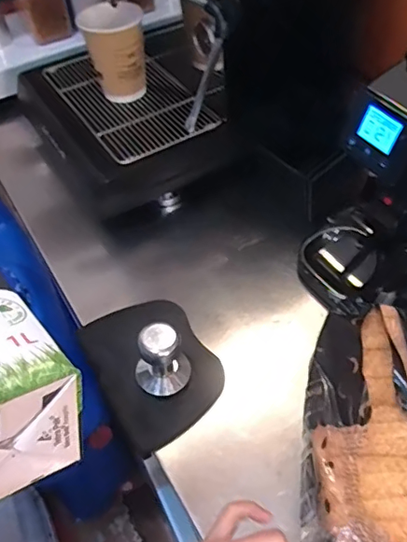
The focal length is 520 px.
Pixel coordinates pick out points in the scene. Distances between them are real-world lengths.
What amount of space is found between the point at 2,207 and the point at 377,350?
1.961 feet

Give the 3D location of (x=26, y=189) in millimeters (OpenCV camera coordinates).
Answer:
(-417, -192, 1250)

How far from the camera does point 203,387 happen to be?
21.83 inches

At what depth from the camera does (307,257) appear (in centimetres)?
63.8

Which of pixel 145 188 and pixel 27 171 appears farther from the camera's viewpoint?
pixel 27 171

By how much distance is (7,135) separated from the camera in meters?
1.02

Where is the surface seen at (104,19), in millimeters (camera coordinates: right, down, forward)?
(-132, -335, 705)

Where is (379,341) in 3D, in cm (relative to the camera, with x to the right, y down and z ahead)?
(15.3, 6.2, 44.9)

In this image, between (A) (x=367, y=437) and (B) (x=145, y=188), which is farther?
(B) (x=145, y=188)

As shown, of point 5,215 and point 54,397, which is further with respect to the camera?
point 5,215

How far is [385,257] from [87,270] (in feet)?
2.19

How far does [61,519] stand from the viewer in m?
1.26

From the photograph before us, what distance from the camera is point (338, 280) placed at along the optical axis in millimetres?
609

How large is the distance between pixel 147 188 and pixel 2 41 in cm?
47.2

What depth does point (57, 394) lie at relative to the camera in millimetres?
246

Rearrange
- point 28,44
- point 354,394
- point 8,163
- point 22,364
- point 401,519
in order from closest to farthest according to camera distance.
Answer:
point 22,364
point 401,519
point 354,394
point 28,44
point 8,163

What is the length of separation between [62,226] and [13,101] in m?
0.34

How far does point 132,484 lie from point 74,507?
0.14m

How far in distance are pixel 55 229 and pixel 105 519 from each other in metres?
0.72

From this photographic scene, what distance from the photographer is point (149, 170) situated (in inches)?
27.39

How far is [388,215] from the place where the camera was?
1.919 feet

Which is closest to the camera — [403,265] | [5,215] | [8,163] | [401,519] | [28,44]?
[401,519]

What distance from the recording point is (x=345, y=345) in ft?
1.41
